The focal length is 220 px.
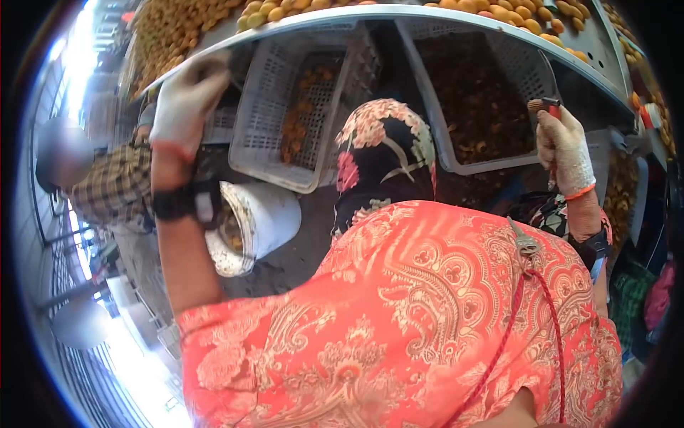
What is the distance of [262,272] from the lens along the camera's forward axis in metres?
1.089

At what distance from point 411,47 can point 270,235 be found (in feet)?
2.272

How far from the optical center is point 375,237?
0.635 feet

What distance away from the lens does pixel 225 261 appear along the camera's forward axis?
28.23 inches

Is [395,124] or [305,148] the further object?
[305,148]

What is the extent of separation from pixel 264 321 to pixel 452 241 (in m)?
0.168

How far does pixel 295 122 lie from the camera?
0.802 metres

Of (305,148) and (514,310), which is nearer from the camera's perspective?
(514,310)

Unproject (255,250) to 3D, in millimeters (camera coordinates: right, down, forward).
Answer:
(-287, 122, 618)

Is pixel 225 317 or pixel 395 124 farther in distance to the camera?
pixel 395 124

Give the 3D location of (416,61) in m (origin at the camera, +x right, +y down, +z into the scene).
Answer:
(0.153, -0.338, 0.392)

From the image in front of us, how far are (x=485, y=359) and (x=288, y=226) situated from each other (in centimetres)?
78.8

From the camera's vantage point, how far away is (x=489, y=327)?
11.5 cm

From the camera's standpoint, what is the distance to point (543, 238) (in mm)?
154

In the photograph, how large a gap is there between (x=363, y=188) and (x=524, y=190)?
621mm

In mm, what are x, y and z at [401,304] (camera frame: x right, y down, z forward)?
(37, 65, 140)

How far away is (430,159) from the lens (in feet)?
1.005

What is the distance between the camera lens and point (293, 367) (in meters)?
0.115

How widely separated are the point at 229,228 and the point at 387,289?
82.0 centimetres

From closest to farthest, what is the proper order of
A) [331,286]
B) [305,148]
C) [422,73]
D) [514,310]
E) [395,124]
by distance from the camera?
1. [514,310]
2. [331,286]
3. [395,124]
4. [422,73]
5. [305,148]

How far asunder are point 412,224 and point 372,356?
0.114m

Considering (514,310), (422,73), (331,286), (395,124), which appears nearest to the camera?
(514,310)

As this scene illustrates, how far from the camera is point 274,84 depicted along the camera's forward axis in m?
0.671
